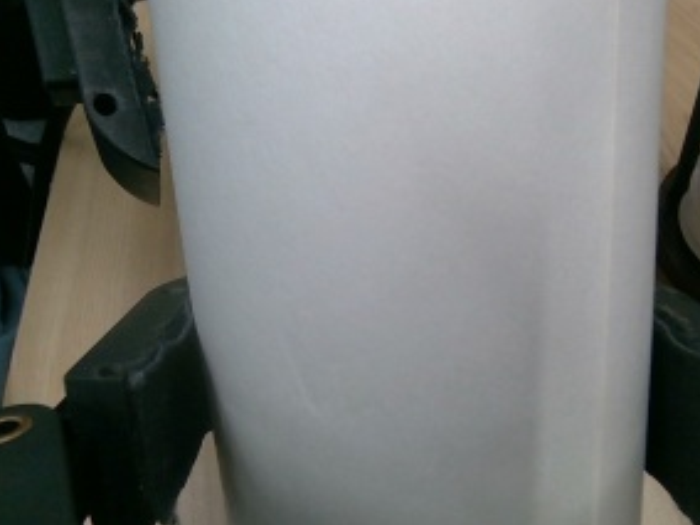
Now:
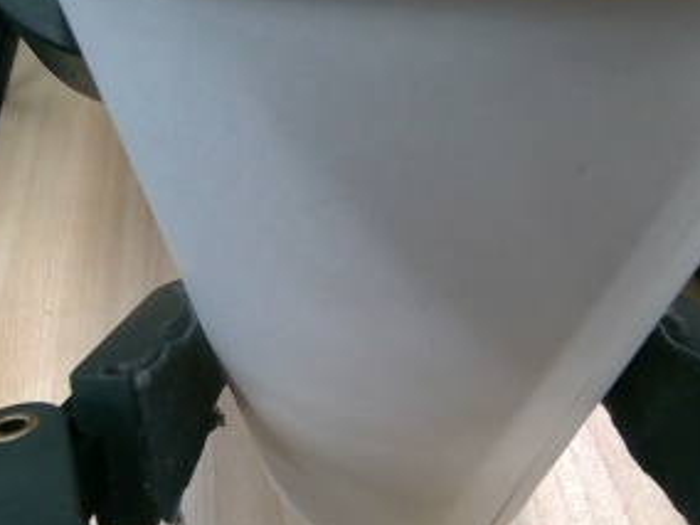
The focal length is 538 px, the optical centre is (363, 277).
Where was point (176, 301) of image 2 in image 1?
on the gripper
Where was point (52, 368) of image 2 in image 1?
hidden
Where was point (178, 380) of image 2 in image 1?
on the gripper
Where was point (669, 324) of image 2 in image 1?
on the gripper
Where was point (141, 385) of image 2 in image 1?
on the gripper
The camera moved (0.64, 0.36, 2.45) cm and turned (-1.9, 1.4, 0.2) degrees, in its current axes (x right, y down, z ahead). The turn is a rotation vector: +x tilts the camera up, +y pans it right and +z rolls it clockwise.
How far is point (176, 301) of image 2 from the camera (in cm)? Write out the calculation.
Match in image 1: it moves with the camera, so can't triangulate
Depth ≈ 8.7 cm
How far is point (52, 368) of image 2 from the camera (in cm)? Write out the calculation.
Match in image 1: hidden, so can't triangulate
Depth ≈ 20.5 cm
